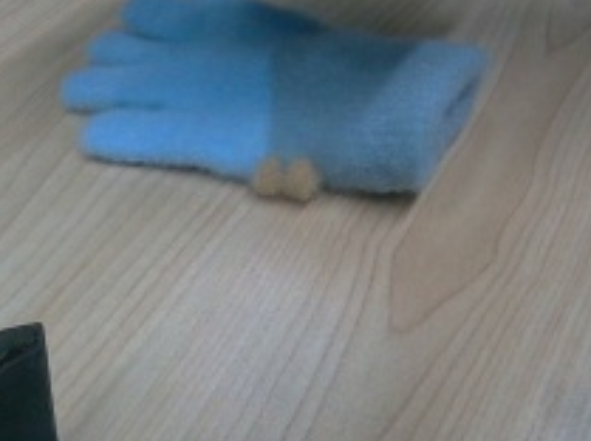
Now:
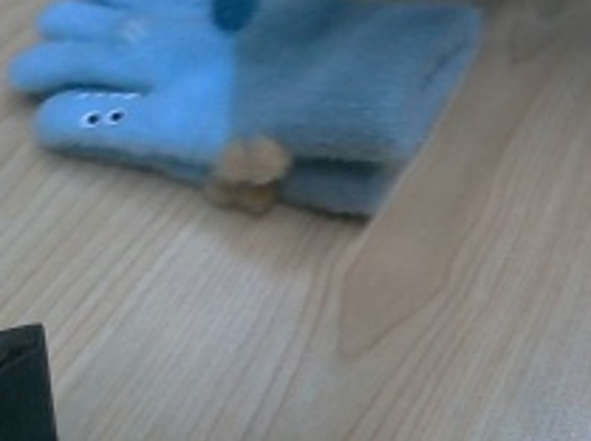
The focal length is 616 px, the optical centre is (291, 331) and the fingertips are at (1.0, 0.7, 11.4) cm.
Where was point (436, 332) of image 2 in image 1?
[488, 304]
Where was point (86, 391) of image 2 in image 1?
[140, 372]
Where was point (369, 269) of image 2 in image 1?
[416, 247]
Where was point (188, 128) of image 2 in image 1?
[228, 143]
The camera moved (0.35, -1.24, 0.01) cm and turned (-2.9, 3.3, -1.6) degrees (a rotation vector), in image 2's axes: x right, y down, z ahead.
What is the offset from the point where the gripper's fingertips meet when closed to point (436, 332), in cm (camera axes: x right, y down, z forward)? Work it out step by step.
Same point in image 1: (488, 304)
Lens distortion: small
Corrected for the turn = (488, 304) rotated by (2.9, -3.3, 1.6) degrees = (451, 278)
Parallax in y = 278 - 332 = -54 px
Pixels from centre = 278 - 331 = -53 px
Depth = (focal length * move down - pixels from centre * move ahead) / parallax = (616 * (-1.24) - (-53) * 0.01) / (-54) = (-763.84 - (-0.53)) / (-54) = -763.31 / (-54) = 14.1 cm
Right of the camera = (x - centre x) * depth / focal length = (436 - 291) * 14.1 / 616 = 3.3 cm
Down from the camera = (y - centre y) * depth / focal length = (332 - 331) * 14.1 / 616 = 0.0 cm
Offset = (right, down, depth) - fingertips = (3.3, 0.0, 14.1) - (1.0, 0.7, 11.4) = (2.3, -0.7, 2.7) cm
Between the fingers? no
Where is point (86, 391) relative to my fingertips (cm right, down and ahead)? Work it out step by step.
Same point in image 1: (140, 372)
Lens distortion: small
Corrected for the turn = (140, 372) rotated by (2.9, -3.3, 1.6) degrees = (101, 336)
Parallax in y = 336 - 391 = -55 px
Pixels from centre = 336 - 331 = 5 px
Depth = (focal length * move down - pixels from centre * move ahead) / parallax = (616 * (-1.24) - 5 * 0.01) / (-55) = (-763.84 - 0.05) / (-55) = -763.89 / (-55) = 13.9 cm
Right of the camera = (x - centre x) * depth / focal length = (86 - 291) * 13.9 / 616 = -4.6 cm
Down from the camera = (y - centre y) * depth / focal length = (391 - 331) * 13.9 / 616 = 1.4 cm
Offset = (right, down, depth) - fingertips = (-4.6, 1.4, 13.9) - (1.0, 0.7, 11.4) = (-5.6, 0.7, 2.5) cm
Between the fingers? no
